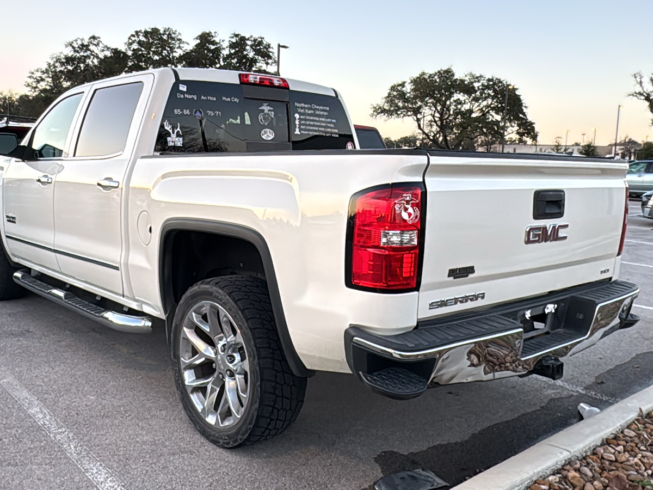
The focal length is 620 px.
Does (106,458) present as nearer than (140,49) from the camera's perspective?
Yes

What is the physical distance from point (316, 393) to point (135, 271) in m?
1.35

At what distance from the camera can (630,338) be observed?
531cm

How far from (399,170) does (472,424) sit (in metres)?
1.83

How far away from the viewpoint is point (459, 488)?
8.49ft

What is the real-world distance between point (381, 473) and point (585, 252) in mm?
1589

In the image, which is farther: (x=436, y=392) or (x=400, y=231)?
(x=436, y=392)

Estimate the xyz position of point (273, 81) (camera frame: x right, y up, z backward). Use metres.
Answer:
(-0.38, 1.18, -4.45)

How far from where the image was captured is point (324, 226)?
253 cm

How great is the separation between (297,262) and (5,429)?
1891mm

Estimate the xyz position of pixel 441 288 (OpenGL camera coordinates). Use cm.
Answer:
(48, -18, -259)

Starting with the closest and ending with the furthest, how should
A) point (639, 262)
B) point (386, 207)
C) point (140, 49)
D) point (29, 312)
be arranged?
point (386, 207) → point (29, 312) → point (639, 262) → point (140, 49)

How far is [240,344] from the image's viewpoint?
3018 mm

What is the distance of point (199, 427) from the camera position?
3.20 metres

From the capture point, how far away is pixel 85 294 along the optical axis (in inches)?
177

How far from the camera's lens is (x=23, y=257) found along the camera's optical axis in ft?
16.8

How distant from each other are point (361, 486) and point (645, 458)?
1.36 m

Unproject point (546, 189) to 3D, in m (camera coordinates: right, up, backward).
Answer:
(1.05, 0.27, -3.00)

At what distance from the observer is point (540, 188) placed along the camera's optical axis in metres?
2.96

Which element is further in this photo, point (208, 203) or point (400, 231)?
point (208, 203)

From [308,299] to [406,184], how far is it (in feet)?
2.11

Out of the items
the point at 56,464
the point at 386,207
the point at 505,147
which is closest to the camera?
the point at 386,207

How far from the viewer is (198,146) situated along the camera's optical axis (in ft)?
13.1
